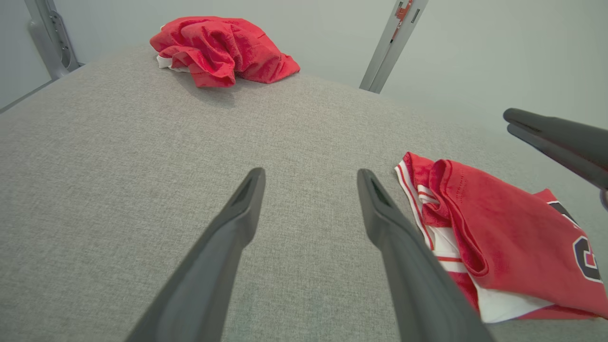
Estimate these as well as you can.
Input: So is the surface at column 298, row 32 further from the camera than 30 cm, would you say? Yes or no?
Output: yes
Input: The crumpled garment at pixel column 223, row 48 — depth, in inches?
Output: ~11.1 in
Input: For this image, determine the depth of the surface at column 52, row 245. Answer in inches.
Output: ~6.1 in
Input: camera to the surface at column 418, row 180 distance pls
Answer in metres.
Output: ~0.253 m
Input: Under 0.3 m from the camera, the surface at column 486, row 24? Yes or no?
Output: no
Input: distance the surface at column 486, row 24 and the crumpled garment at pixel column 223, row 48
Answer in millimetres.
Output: ~723 mm
